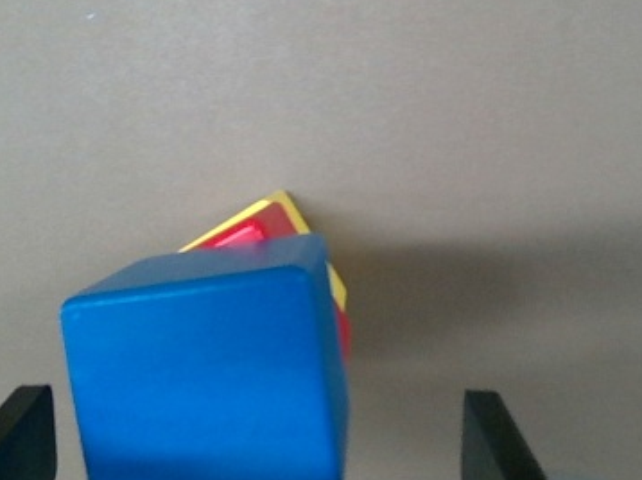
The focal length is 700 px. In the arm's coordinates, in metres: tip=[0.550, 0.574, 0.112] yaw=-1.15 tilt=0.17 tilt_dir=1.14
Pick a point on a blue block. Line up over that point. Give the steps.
Blue block: at (210, 393)
Spot straight below the gripper: (267, 407)
Error right in the picture ≈ -0.006 m
Error up in the picture ≈ 0.013 m
Picture right, in the arm's axes = (cos(yaw), sin(yaw)) = (cos(-1.15), sin(-1.15)) = (0.408, -0.913)
Picture up, in the arm's axes = (-sin(yaw), cos(yaw)) = (0.913, 0.408)
Move = error right × picture right + error up × picture up = -0.006 × (0.408, -0.913) + 0.013 × (0.913, 0.408) = (0.009, 0.011) m
New position = tip + move = (0.550, 0.574) + (0.009, 0.011) = (0.559, 0.585) m
Distance to move = √(0.009² + 0.011²) = 0.014 m
Already lined up (within 0.02 m)? 0.014 < 0.02, so yes
